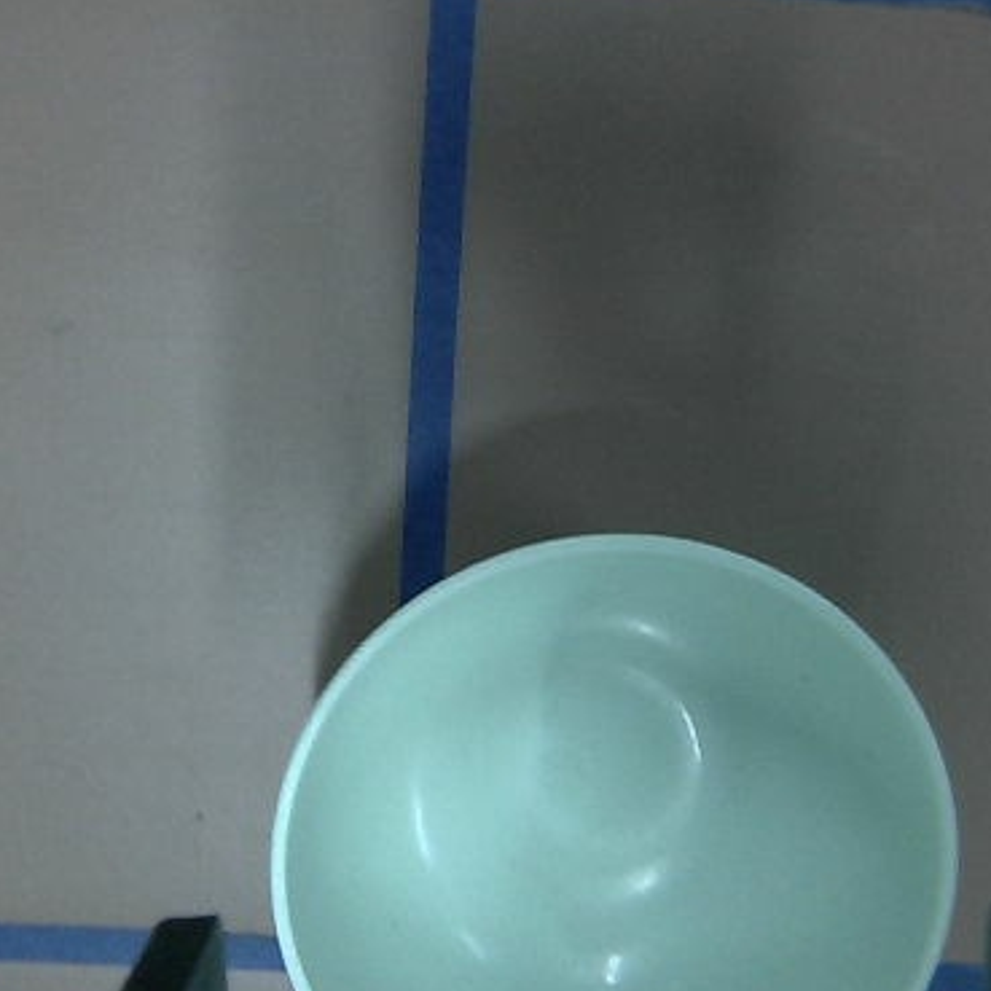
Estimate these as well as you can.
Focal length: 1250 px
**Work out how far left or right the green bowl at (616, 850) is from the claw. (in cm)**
1.4 right

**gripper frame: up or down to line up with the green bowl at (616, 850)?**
down

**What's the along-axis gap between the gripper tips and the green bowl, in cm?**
13.2

